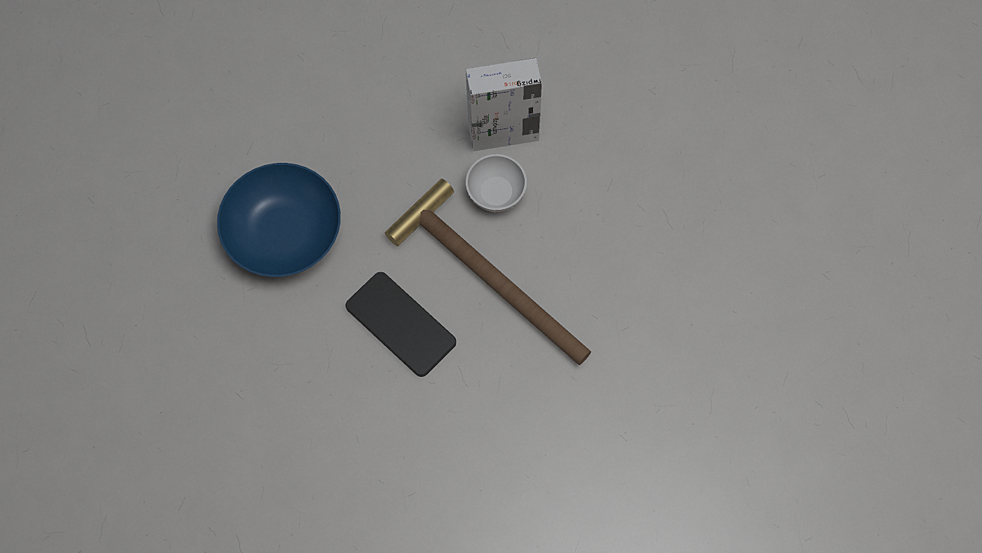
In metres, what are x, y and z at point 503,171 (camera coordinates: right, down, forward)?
(0.017, -0.146, 1.993)

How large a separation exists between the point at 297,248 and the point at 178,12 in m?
0.421

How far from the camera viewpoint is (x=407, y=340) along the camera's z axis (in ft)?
6.265

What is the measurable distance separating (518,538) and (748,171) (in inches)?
23.93

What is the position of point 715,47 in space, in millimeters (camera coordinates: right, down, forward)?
(325, -332, 2071)

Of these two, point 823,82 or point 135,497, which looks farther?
point 823,82

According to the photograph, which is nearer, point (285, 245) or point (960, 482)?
point (960, 482)

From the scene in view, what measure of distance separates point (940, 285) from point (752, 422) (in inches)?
12.95

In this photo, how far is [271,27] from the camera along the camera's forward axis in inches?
82.23

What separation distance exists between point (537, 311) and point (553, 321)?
24mm

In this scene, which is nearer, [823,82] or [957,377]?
[957,377]

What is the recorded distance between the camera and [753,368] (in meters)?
1.901

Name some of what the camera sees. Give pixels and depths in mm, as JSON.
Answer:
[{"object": "phone", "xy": [400, 323], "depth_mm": 1918}]

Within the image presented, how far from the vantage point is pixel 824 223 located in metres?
1.973

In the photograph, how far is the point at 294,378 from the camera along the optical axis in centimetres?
190.1

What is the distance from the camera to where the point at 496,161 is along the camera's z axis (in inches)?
78.12

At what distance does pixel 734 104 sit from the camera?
203.9 centimetres

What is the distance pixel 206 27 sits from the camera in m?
2.089
